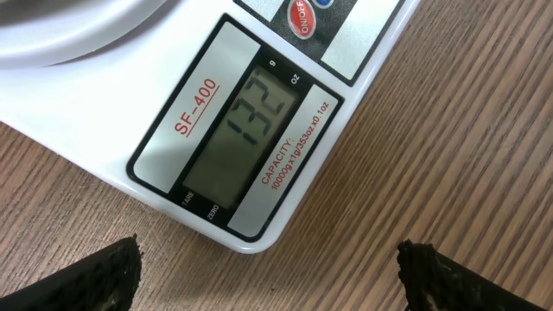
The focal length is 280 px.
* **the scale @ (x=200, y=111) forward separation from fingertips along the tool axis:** 0.027 meters
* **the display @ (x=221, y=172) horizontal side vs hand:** left
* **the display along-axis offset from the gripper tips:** 0.020 meters
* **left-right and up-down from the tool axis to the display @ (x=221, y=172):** 0.020 meters left, 0.021 meters up
